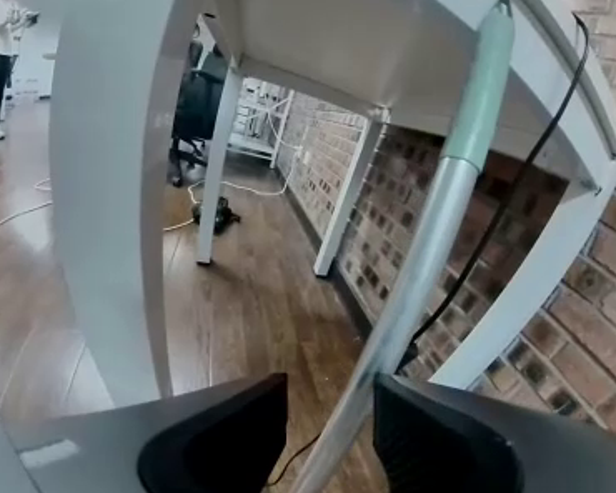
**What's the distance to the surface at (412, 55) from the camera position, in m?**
0.302

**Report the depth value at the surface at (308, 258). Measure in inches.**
49.4

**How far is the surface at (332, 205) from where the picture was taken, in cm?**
123.8

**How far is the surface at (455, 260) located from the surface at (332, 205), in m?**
0.775

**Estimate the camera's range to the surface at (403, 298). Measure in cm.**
10.4

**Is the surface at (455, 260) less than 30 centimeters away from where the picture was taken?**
No

